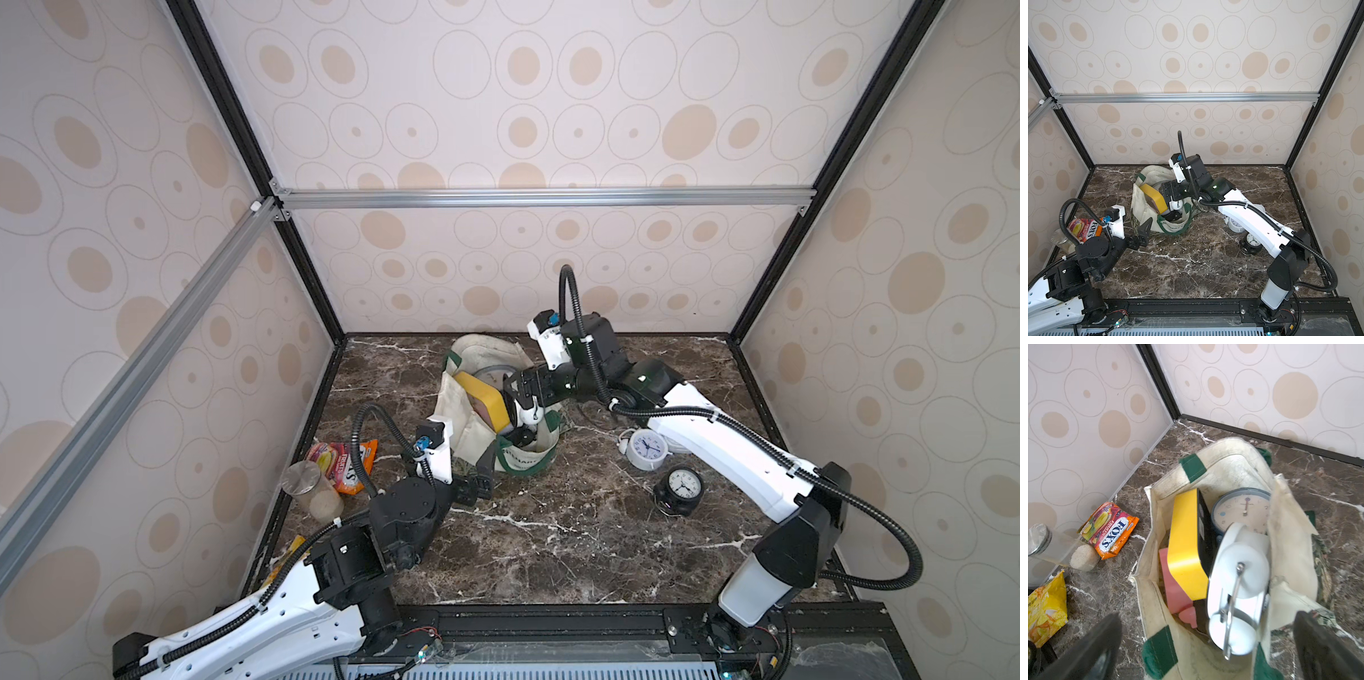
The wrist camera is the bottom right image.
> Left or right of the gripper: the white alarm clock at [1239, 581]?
Right.
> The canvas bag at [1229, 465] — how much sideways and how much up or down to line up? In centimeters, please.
Right by 3.5cm, then up by 1.5cm.
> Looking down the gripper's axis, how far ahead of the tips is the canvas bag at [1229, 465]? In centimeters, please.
About 24.4cm.
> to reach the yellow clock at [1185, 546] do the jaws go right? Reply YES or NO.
NO.
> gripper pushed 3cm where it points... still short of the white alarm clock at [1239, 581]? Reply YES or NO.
YES.
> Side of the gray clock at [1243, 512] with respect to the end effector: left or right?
Right.
